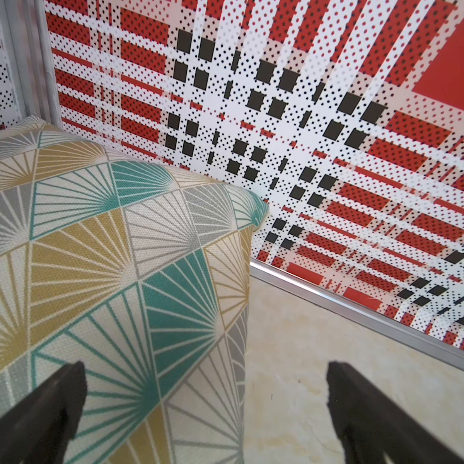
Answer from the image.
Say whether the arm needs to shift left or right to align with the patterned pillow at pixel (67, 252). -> left
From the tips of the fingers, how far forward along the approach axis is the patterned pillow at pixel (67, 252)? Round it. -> 10 centimetres
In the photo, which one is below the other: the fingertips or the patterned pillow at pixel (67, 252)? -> the fingertips
